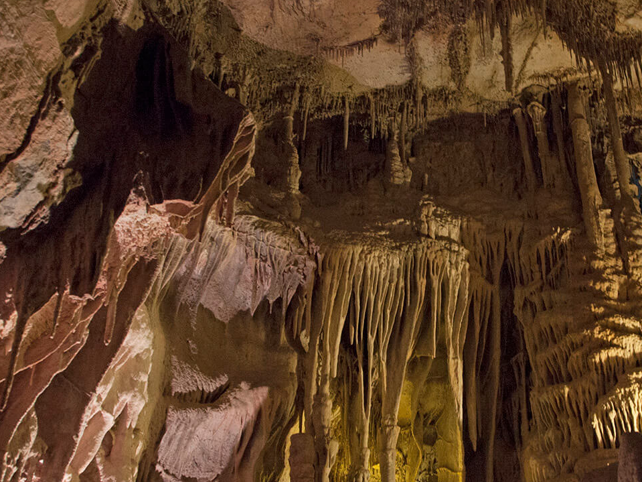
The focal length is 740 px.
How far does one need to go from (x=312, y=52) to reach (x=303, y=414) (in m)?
4.25

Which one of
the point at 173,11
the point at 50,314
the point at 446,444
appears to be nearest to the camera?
the point at 50,314

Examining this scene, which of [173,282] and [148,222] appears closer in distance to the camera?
[148,222]

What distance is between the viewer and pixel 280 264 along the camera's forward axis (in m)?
8.76

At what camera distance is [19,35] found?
14.0 ft

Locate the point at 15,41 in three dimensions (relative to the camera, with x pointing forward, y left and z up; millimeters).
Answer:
(4246, 1593, 1064)

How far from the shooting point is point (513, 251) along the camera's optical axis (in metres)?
9.44

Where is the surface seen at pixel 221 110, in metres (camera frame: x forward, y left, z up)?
(5.40, 0.68, 0.92)

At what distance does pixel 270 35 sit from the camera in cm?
867

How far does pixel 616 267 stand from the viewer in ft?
27.9

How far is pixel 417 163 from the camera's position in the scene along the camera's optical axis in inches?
397

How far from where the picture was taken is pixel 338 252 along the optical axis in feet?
29.0

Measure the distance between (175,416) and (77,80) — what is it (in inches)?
162

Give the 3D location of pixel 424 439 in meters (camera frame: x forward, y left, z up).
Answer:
(10.83, -1.52, -2.89)

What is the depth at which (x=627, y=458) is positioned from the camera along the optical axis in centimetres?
342

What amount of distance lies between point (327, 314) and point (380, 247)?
101 centimetres

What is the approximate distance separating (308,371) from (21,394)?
413cm

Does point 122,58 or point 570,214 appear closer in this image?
point 122,58

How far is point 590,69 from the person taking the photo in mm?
9075

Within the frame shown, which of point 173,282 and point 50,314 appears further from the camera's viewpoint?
point 173,282

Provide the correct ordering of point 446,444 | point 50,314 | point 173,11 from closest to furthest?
point 50,314
point 173,11
point 446,444

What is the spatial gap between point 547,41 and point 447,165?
2232mm

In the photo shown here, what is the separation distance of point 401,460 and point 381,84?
5253 mm
